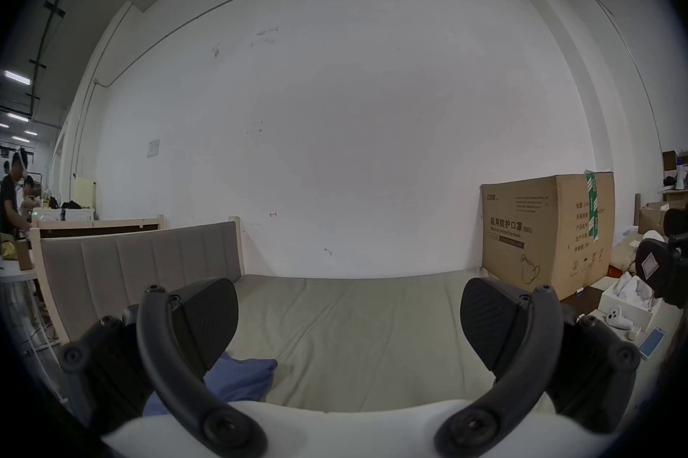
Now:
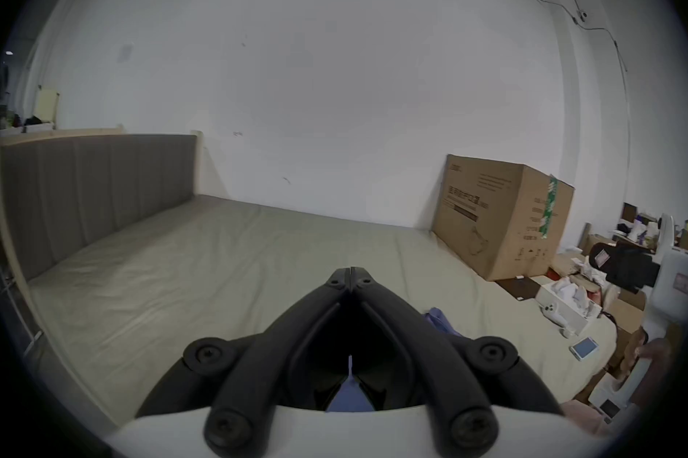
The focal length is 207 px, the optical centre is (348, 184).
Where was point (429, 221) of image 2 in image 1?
[479, 257]
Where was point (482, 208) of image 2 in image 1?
[526, 233]
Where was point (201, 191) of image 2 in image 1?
[248, 271]
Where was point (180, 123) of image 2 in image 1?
[217, 210]
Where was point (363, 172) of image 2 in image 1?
[400, 228]
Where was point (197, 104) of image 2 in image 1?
[229, 191]
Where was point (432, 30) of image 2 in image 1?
[427, 65]
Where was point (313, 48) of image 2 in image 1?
[323, 119]
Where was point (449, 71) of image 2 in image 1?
[457, 100]
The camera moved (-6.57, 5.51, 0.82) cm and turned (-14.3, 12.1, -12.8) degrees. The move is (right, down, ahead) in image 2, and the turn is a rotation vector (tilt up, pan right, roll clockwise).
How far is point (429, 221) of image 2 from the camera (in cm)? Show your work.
Same point in image 1: (479, 257)
Lens distortion: too large to triangulate
Estimated depth ~ 126.3 cm
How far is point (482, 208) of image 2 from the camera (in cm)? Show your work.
Same point in image 1: (526, 233)
Lens distortion: too large to triangulate
Estimated depth ~ 83.2 cm
